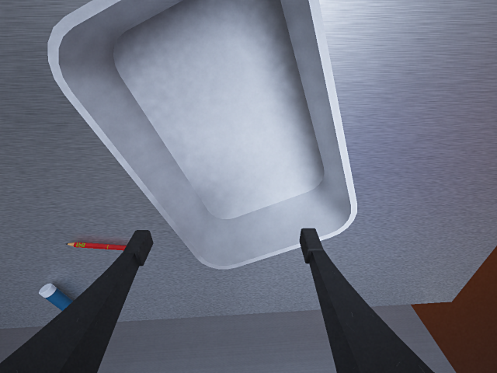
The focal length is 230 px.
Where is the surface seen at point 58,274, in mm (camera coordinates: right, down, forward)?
(-300, 139, 366)

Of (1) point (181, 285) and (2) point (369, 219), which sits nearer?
(2) point (369, 219)

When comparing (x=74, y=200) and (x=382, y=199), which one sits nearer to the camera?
(x=74, y=200)

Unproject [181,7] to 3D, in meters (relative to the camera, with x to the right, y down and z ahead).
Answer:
(-0.056, -0.151, 0.195)

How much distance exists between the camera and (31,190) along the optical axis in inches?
11.15

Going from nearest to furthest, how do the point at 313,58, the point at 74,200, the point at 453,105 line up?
the point at 313,58 → the point at 453,105 → the point at 74,200

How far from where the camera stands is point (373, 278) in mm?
418

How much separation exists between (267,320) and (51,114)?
1.922ft

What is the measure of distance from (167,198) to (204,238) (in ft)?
0.239

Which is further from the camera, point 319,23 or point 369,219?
point 369,219

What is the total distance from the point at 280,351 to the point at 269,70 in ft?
1.863

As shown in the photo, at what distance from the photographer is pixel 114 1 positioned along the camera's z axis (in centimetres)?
13.0

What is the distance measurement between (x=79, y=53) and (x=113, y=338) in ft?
2.046

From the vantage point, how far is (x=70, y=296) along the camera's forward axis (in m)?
0.397

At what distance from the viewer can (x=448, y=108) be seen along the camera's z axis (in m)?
0.257

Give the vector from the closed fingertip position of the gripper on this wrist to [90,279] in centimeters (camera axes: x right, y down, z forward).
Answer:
(-24.5, 12.5, 25.5)

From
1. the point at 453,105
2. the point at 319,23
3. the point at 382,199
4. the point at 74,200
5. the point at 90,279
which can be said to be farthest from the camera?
the point at 90,279

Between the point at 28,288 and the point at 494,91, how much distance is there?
0.692 m

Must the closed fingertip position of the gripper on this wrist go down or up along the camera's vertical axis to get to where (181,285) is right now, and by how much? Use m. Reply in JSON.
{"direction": "down", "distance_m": 0.144}

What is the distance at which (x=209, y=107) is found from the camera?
0.239 meters

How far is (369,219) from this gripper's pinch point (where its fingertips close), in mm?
291

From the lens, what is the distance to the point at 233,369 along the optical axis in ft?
1.617

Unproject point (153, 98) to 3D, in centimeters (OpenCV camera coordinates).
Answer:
(-9.5, -8.8, 23.2)

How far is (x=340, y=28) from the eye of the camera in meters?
0.212

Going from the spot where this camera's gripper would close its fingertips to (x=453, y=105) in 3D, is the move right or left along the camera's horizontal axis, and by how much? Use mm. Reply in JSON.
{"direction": "right", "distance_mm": 239}

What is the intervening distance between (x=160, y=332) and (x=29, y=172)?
0.465m

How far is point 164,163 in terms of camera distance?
0.242 m
